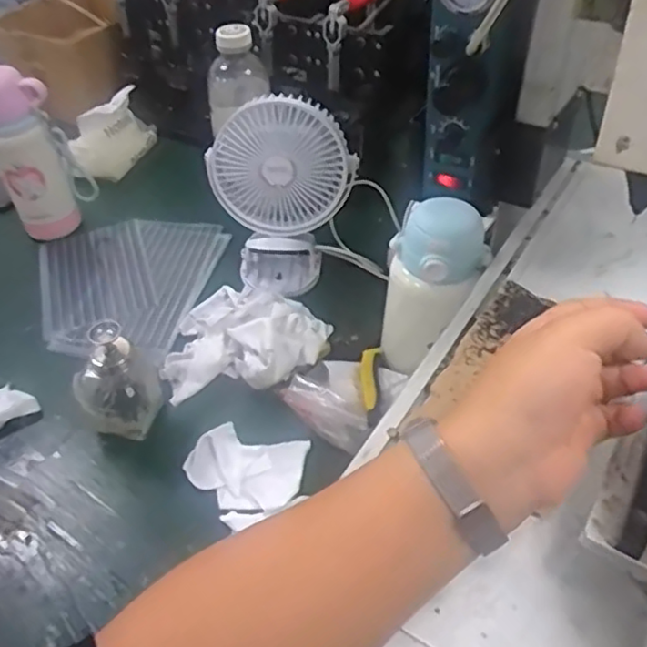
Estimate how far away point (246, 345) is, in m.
0.626
